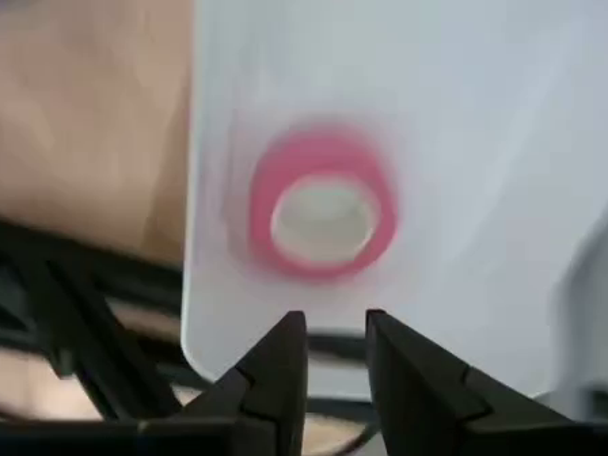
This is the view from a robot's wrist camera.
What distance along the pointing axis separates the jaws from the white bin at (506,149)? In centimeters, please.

10.6 cm

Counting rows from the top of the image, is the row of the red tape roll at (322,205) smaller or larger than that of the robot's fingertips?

Smaller

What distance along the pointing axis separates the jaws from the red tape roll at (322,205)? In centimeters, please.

11.4 cm

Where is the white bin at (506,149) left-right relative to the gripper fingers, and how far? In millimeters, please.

Right by 87 mm

